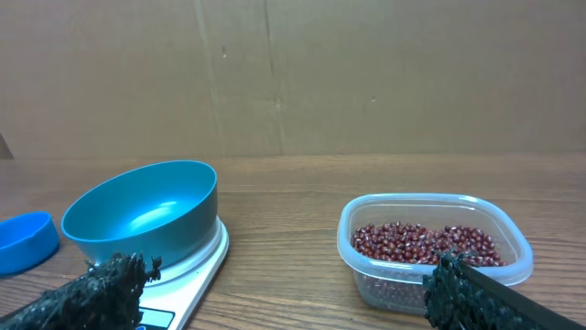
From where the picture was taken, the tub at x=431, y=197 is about thirty-three centimetres away.
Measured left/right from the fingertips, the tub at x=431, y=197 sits fifteen centimetres to the right.
